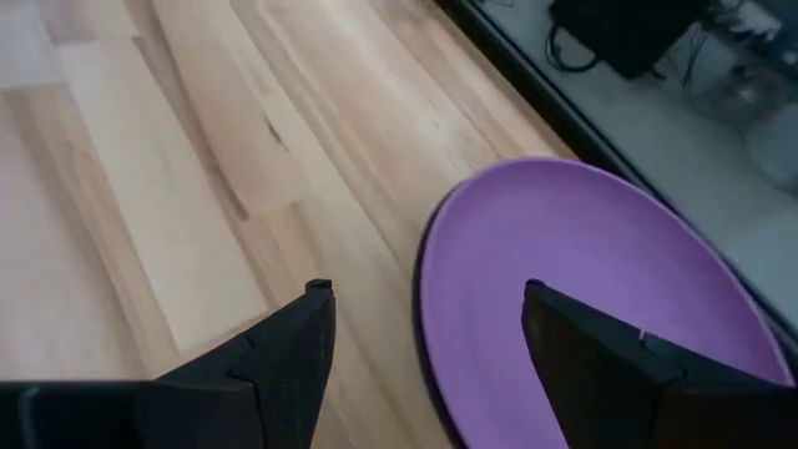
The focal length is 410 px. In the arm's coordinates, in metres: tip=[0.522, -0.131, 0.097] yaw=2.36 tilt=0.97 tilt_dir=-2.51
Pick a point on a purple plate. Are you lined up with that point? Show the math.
Purple plate: pixel (544, 220)
Spot straight below the gripper: (367, 384)
Gap right in the picture ≈ 0.116 m
Gap up in the picture ≈ 0.113 m
Picture right, in the arm's axes = (cos(yaw), sin(yaw)) = (cos(2.36), sin(2.36)) = (-0.710, 0.704)
Picture up, in the arm's axes = (-sin(yaw), cos(yaw)) = (-0.704, -0.710)
Move = gap right × picture right + gap up × picture up = 0.116 × (-0.710, 0.704) + 0.113 × (-0.704, -0.710) = (-0.162, 0.001) m
Goal = tip + move = (0.522, -0.131) + (-0.162, 0.001) = (0.360, -0.130) m
Length of the move = √((-0.162)² + 0.001²) = 0.162 m
Lined up (within 0.02 m)? 0.162 ≥ 0.02, so no
